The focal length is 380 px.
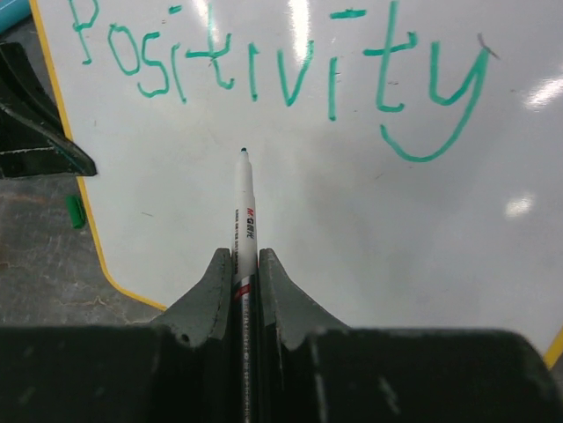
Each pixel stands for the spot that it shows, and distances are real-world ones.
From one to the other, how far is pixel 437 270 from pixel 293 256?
87 mm

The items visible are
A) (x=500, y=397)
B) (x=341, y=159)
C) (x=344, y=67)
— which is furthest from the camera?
(x=341, y=159)

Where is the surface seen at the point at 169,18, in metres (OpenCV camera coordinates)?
(-0.064, -0.110, 0.211)

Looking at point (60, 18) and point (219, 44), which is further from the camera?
point (60, 18)

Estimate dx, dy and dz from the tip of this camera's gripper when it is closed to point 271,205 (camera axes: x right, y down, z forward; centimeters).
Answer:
(0.6, -2.1, 9.4)

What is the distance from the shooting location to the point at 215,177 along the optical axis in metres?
0.251

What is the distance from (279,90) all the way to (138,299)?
0.825ft

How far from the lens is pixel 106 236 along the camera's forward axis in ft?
1.086

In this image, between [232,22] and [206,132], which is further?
[206,132]

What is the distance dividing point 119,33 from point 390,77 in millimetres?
164

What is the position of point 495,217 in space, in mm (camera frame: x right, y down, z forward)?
(105, 3, 194)

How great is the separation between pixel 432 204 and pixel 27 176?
0.307 m

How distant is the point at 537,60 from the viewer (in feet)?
0.525

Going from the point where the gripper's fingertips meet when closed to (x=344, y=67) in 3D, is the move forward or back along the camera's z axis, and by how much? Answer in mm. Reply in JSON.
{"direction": "forward", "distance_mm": 40}

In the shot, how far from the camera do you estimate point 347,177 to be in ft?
0.704

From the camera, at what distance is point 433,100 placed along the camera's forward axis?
0.181 metres

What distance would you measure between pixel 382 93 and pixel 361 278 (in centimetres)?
11.2

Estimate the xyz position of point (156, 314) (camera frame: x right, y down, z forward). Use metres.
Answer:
(-0.127, 0.103, 0.374)

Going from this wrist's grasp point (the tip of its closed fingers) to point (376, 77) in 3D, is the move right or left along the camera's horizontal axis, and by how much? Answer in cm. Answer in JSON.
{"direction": "right", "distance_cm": 5.8}

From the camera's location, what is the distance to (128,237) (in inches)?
12.53

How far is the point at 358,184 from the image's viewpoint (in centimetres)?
21.4

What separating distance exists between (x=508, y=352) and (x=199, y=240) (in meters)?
0.262

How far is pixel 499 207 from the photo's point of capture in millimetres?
191

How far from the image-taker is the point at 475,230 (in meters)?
0.200

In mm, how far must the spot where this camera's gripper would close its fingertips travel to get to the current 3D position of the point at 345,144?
92

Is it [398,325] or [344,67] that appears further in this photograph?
[398,325]

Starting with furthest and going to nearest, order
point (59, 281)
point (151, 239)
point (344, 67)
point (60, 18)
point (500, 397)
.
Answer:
point (59, 281)
point (151, 239)
point (60, 18)
point (344, 67)
point (500, 397)
